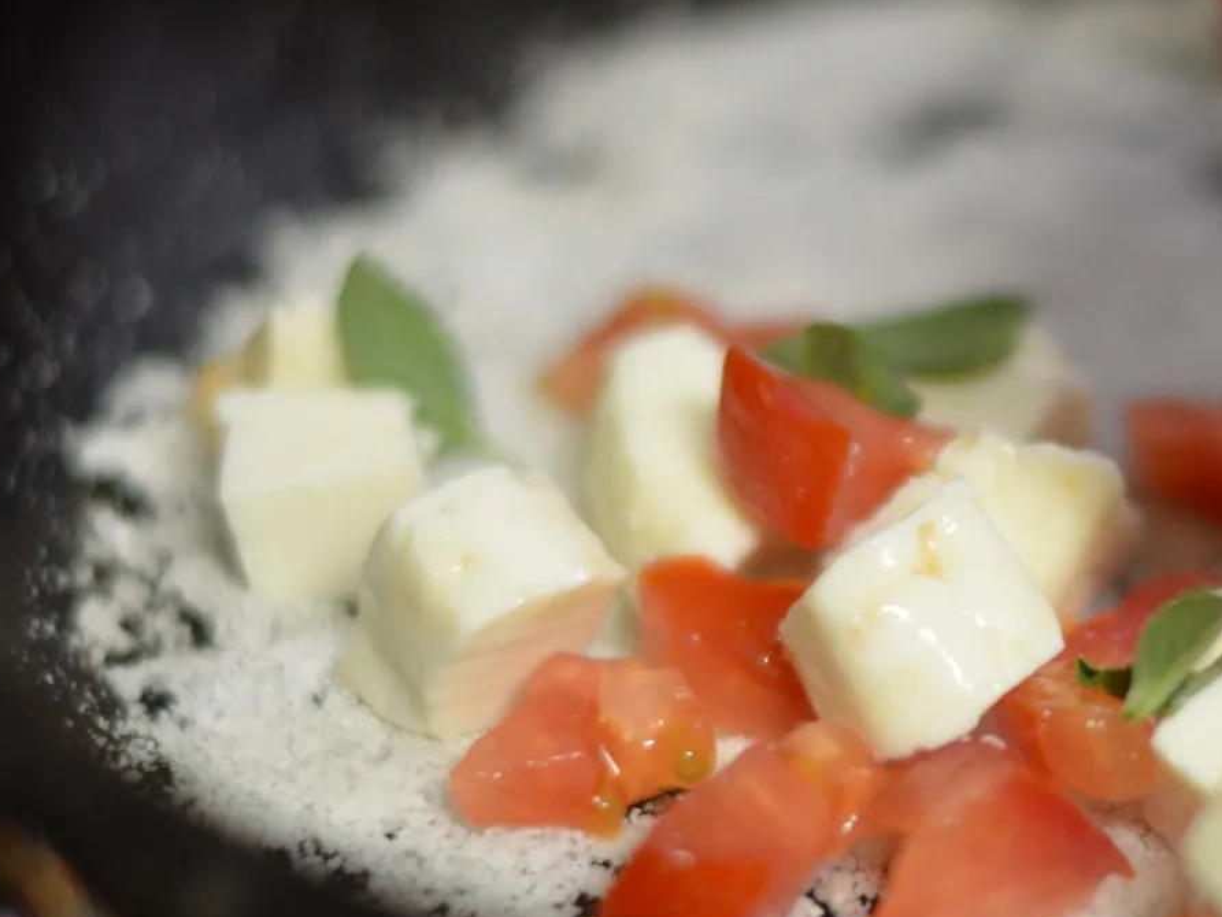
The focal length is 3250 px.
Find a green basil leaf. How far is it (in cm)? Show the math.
Location: (406, 355)
Endpoints: (345, 272), (481, 453)
Span in the image = sqrt((481 - 345)^2 + (453 - 272)^2) = 226 px
Physical span ≈ 1.9 cm
Depth = focal length * physical span / span in the image = 3250 * 1.9 / 226 = 27.3 cm
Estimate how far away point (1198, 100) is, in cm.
32.6
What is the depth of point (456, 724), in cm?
24.3
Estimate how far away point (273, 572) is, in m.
0.255
